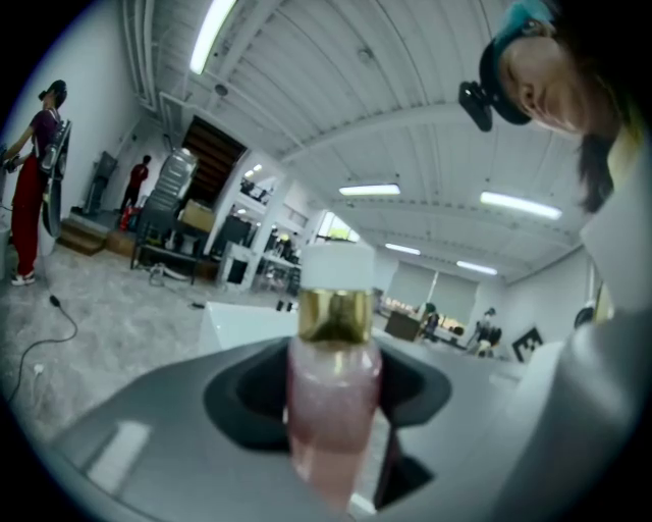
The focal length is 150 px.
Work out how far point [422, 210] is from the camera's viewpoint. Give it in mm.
It's 2662 mm away.
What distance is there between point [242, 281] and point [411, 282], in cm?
~604.6 cm
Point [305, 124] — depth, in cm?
Its depth is about 186.8 cm.
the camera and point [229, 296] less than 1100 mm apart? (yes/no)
no
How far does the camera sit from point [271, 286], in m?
I'd estimate 3.746 m.
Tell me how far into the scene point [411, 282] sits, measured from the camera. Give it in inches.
About 232.0 in.
